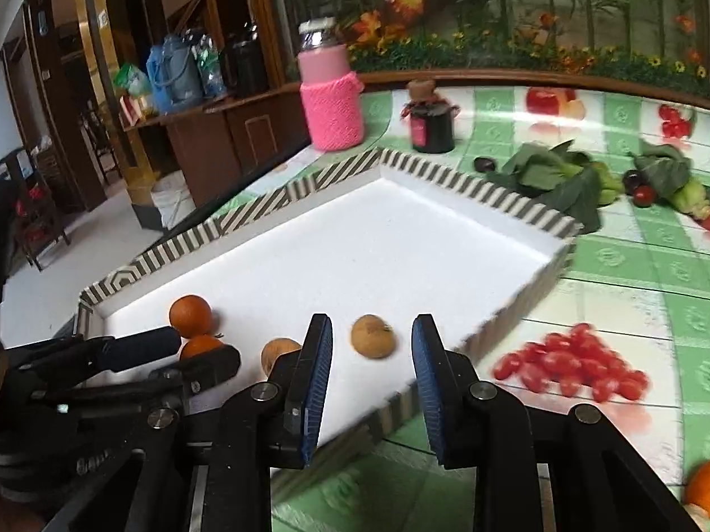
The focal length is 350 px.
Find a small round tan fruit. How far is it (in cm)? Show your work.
Location: (371, 334)
Edges: (355, 321), (389, 354)
Size in pixels = √((389 - 355)² + (354 - 321)²) = 47 px
Real size ≈ 2.6 cm
Depth = focal length × real size / size in pixels = 350 × 2.6 / 47 = 19.4 cm
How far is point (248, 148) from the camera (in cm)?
138.5
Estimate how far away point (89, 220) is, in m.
2.54
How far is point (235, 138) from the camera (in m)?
1.34
